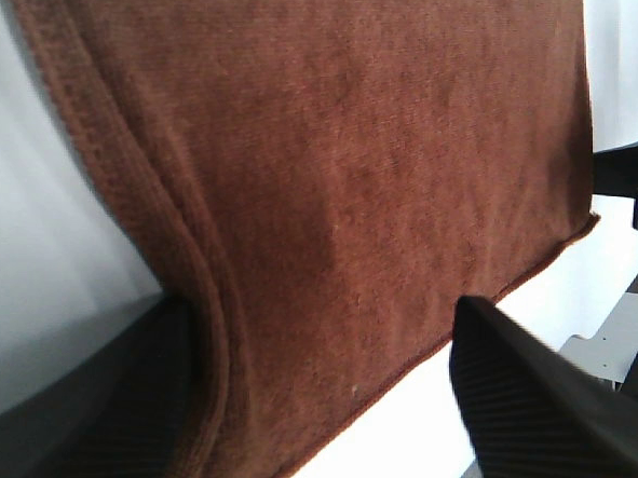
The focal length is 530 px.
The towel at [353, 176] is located 5.1 centimetres from the end effector's fingertips.
